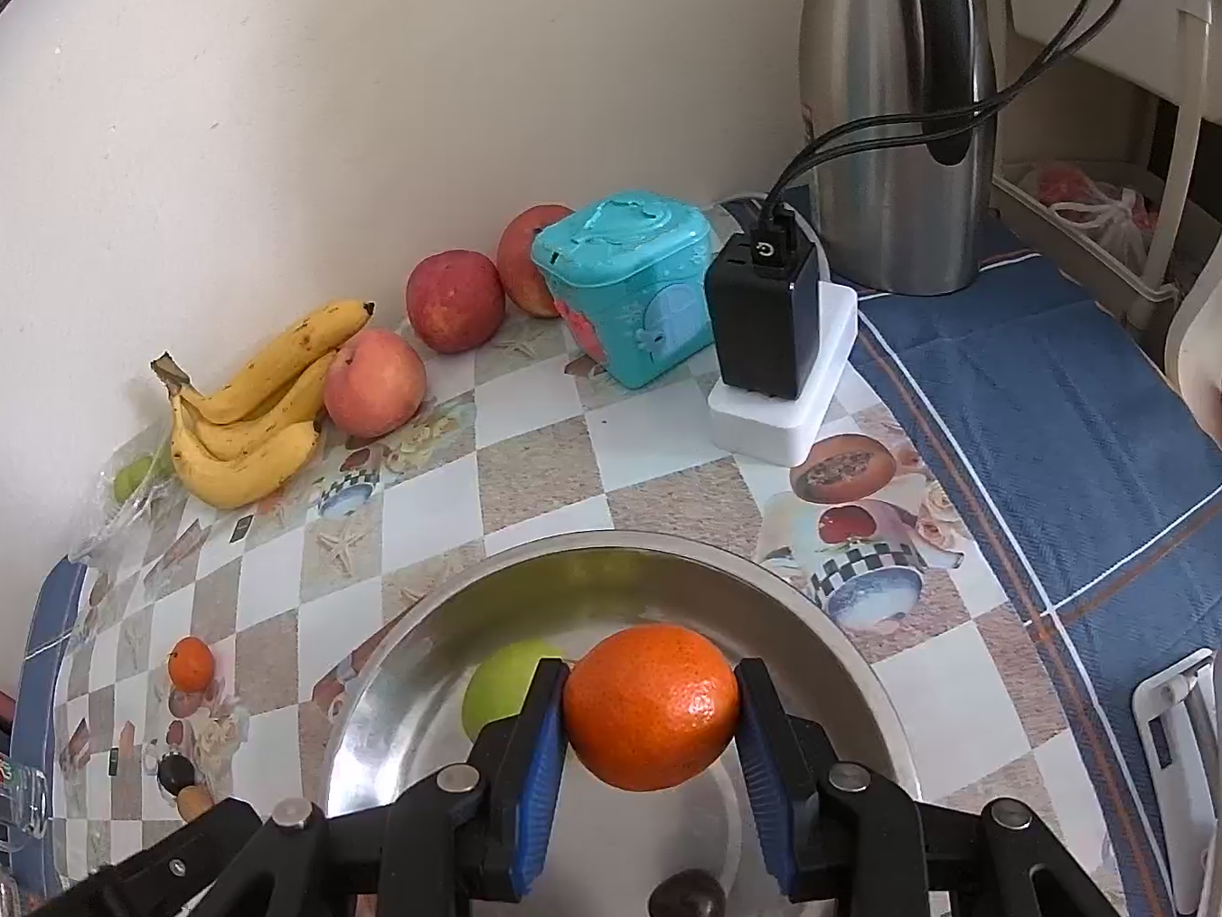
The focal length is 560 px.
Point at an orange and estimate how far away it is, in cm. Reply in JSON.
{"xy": [651, 707], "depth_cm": 9.5}
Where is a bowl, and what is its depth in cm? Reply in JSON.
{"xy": [832, 640], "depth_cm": 17.7}
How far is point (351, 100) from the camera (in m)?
0.265
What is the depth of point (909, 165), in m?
0.243
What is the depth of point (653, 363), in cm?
29.1
